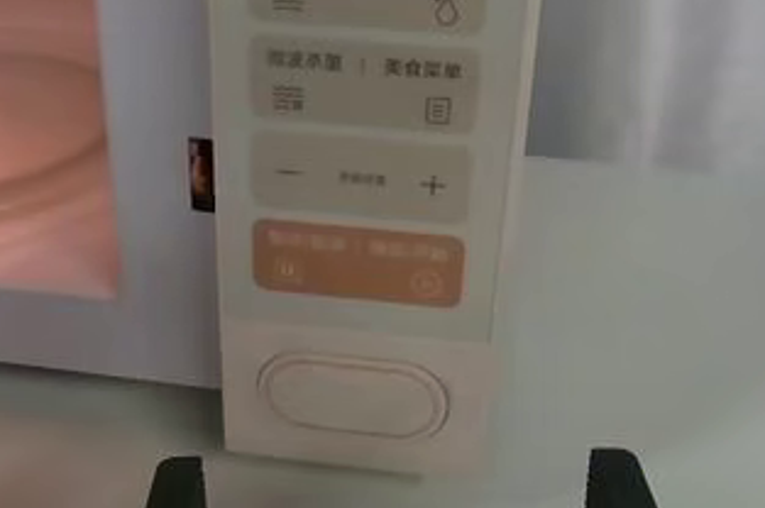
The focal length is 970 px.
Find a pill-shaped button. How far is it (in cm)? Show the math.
Location: (353, 399)
Edges: (257, 385), (449, 406)
Span in the image = √((449 - 257)² + (406 - 385)²) = 193 px
Actual span ≈ 5.8 cm
Depth = focal length × actual span / span in the image = 970 × 5.8 / 193 = 29.2 cm
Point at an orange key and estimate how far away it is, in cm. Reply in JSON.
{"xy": [358, 267], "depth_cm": 26.8}
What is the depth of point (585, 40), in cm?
59.7
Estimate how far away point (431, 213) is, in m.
0.258
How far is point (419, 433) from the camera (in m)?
0.290
